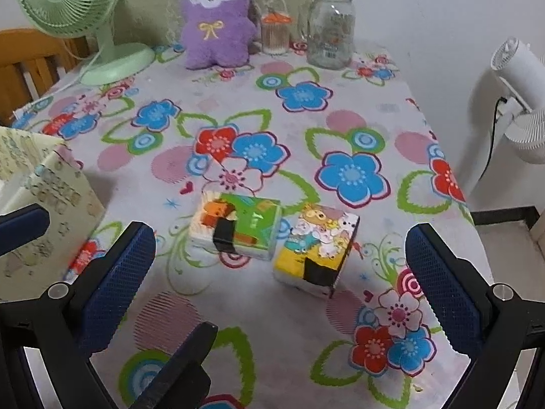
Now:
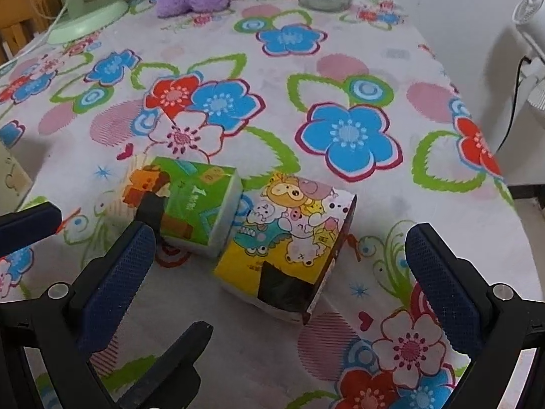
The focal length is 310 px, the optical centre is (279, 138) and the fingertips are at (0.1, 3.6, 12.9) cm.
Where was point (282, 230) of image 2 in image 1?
[314, 238]
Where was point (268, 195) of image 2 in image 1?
[304, 217]
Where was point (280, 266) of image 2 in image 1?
[315, 260]
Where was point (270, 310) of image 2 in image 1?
[309, 288]
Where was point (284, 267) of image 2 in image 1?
[318, 260]
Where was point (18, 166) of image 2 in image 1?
[95, 197]
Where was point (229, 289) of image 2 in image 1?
[280, 278]
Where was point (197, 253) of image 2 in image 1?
[256, 257]
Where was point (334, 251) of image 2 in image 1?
[347, 251]
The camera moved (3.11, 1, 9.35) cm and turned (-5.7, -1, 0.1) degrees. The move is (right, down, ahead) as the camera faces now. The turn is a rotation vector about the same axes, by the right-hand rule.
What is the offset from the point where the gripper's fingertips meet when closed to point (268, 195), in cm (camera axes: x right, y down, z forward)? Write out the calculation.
Same point in image 1: (304, 217)
Lens distortion: small
With the camera's turn undone = (304, 217) rotated by (5.7, 1, -0.1) degrees = (309, 185)
Shift in x = 309 − 268 = 41 px
Pixels from centre = 309 − 279 = 30 px
Depth = (focal length × move right − pixels from centre × move ahead) ÷ shift = (310 × 3.11 − 30 × 9.35) ÷ 41 = (964.1 − 280.5) ÷ 41 = 683.6 ÷ 41 = 16.7 cm
Right of the camera = (x − centre x) × depth ÷ focal length = (268 − 279) × 16.7 ÷ 310 = -0.6 cm
Down from the camera = (y − centre y) × depth ÷ focal length = (195 − 138) × 16.7 ÷ 310 = 3.1 cm
Offset = (right, down, depth) − fingertips = (-0.6, 3.1, 16.7) − (0.1, 3.6, 12.9) = (-0.7, -0.5, 3.8) cm
Between the fingers? no
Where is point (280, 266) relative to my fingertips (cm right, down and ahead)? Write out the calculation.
Same point in image 1: (315, 260)
Lens distortion: small
With the camera's turn undone = (315, 260) rotated by (5.7, 1, -0.1) degrees = (319, 226)
Shift in y = 226 − 266 = -40 px
Pixels from centre = 226 − 138 = 88 px
Depth = (focal length × move down − pixels from centre × move ahead) ÷ shift = (310 × 1 − 88 × 9.35) ÷ (-40) = (310 − 822.8) ÷ (-40) = -512.8 ÷ (-40) = 12.8 cm
Right of the camera ≈ 0.1 cm
Down from the camera ≈ 5.6 cm
Offset = (right, down, depth) − fingertips = (0.1, 5.6, 12.8) − (0.1, 3.6, 12.9) = (0.0, 2.0, -0.1) cm
Between the fingers? no
